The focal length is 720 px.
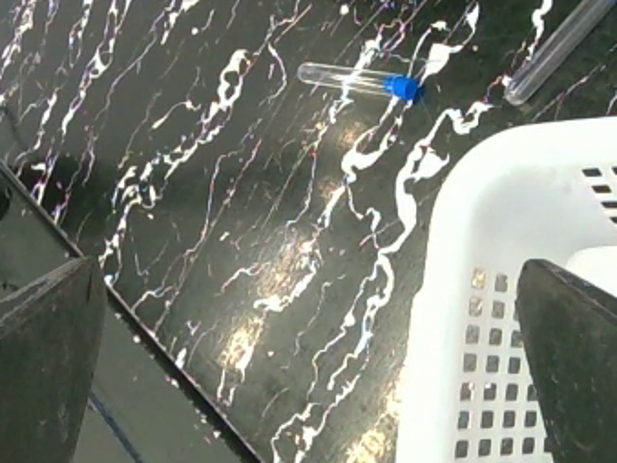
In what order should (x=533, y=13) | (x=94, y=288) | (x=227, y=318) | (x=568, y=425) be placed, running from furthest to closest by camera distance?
(x=227, y=318), (x=533, y=13), (x=94, y=288), (x=568, y=425)

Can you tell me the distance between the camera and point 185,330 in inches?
19.06

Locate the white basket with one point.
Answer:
[585,195]

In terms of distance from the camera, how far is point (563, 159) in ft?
0.802

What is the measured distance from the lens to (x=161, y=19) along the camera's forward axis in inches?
21.84

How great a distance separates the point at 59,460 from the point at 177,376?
1.187 feet

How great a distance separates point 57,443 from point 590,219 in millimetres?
219

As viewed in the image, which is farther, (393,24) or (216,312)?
(216,312)

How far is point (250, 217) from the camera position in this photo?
0.465 metres

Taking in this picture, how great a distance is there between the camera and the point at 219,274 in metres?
0.474

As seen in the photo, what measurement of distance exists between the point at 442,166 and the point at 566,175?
5.41 inches

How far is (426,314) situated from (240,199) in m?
0.235

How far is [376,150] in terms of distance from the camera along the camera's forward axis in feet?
1.359

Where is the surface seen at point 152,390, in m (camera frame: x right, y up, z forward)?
(-0.105, -0.107, 0.492)

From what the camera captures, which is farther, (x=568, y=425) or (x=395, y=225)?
(x=395, y=225)

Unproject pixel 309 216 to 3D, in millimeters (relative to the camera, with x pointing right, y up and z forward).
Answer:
(1, 10, 436)

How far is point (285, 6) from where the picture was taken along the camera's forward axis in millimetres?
475

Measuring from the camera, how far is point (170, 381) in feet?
1.583
